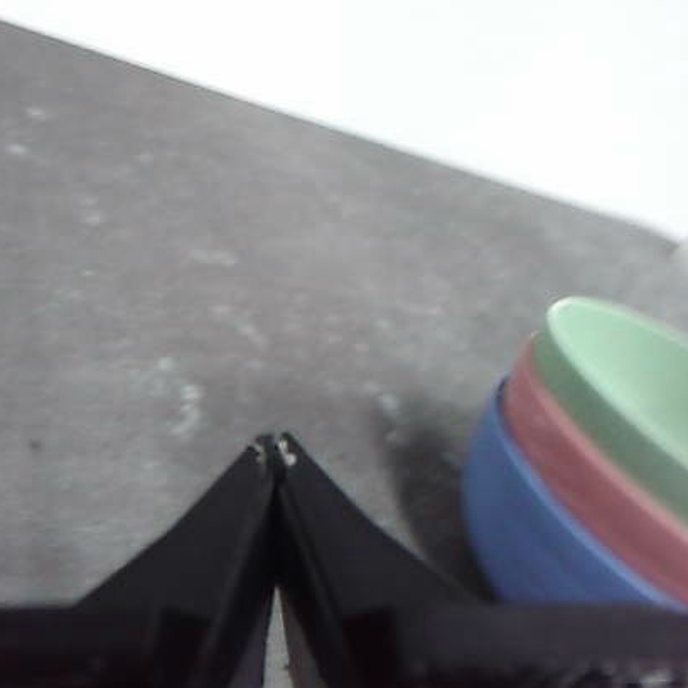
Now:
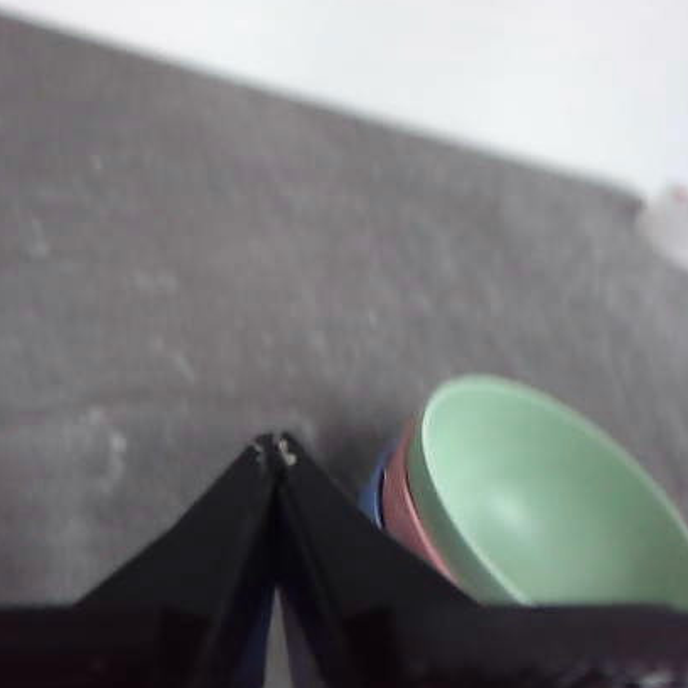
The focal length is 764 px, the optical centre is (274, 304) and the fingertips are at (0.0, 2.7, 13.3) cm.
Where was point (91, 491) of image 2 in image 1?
[167, 435]
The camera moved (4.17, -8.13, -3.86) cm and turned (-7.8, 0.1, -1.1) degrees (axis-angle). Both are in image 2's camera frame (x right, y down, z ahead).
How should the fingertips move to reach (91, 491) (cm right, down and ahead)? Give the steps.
Same point in image 1: (167, 435)
Lens distortion: small
Corrected for the turn = (167, 435) rotated by (7.8, -0.1, 1.1) degrees = (166, 328)
Shift in y = 328 - 491 = -163 px
Pixels from centre = 328 - 304 = 24 px
Depth = (focal length * move down - pixels from centre * move ahead) / shift = (764 * (-8.13) - 24 * (-3.86)) / (-163) = (-6211.32 - (-92.64)) / (-163) = -6118.68 / (-163) = 37.5 cm
Right of the camera = (x - centre x) * depth / focal length = (91 - 274) * 37.5 / 764 = -9.0 cm
Down from the camera = (y - centre y) * depth / focal length = (491 - 304) * 37.5 / 764 = 9.2 cm
From the fingertips = (right, down, depth) - fingertips = (-9.0, 9.2, 37.5) - (0.0, 2.7, 13.3) = (-9.0, 6.5, 24.2) cm
Between the fingers? no
